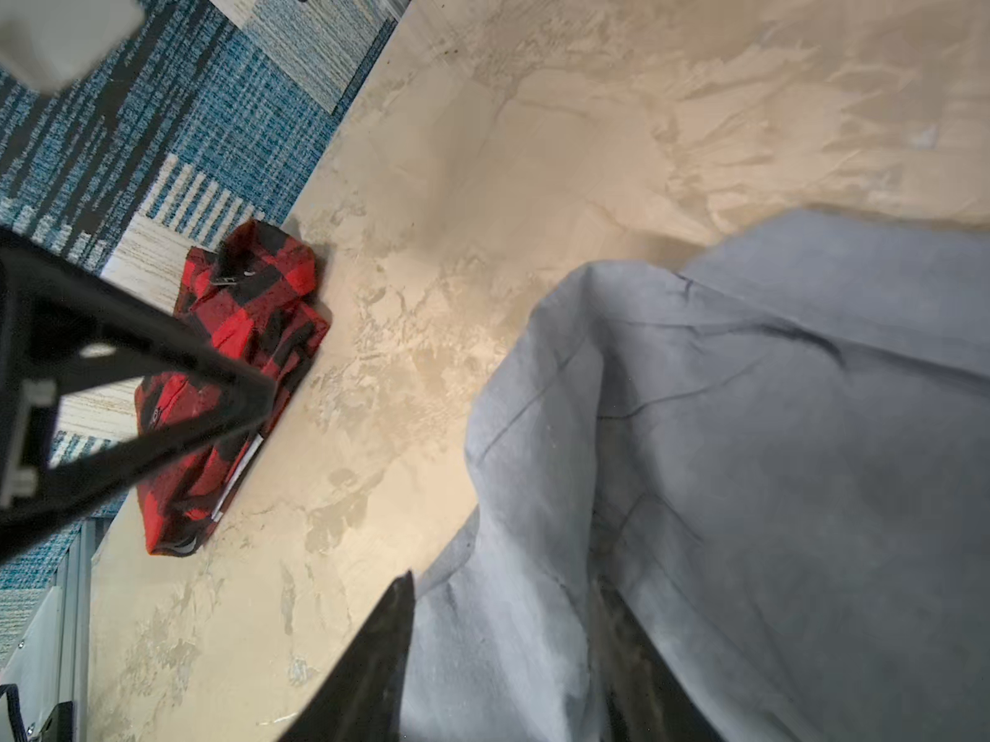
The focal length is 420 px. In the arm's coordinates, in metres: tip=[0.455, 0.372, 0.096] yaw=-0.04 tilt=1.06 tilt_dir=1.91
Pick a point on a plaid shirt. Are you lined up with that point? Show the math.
Plaid shirt: at (244, 307)
Going straight down, the gripper lands at: (554, 602)
Gap right in the image ≈ -0.259 m
Gap up in the image ≈ 0.195 m
Image right, in the arm's axes = (cos(yaw), sin(yaw)) = (cos(-0.04), sin(-0.04)) = (0.999, -0.040)
Image up, in the arm's axes = (-sin(yaw), cos(yaw)) = (0.040, 0.999)
Move = gap right × image right + gap up × image up = -0.259 × (0.999, -0.040) + 0.195 × (0.040, 0.999) = (-0.251, 0.205) m
New position = tip + move = (0.455, 0.372) + (-0.251, 0.205) = (0.204, 0.577) m
Distance to move = √((-0.251)² + 0.205²) = 0.324 m
Lined up (within 0.02 m)? 0.324 ≥ 0.02, so no
